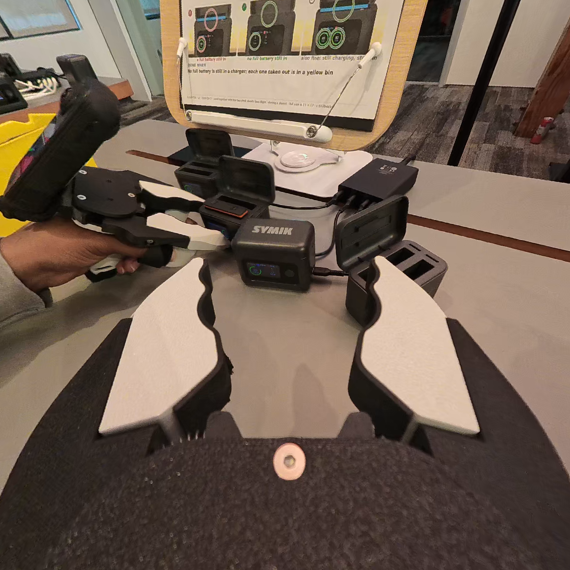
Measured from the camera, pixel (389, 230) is 241 mm away.
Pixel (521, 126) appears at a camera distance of 1860 mm.
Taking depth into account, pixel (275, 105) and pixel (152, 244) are 216 mm apart.
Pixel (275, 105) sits 306 mm from the camera.
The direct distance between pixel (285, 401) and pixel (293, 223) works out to 157 mm.
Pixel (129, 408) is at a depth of 64 mm.
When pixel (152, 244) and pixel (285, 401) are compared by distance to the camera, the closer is pixel (285, 401).
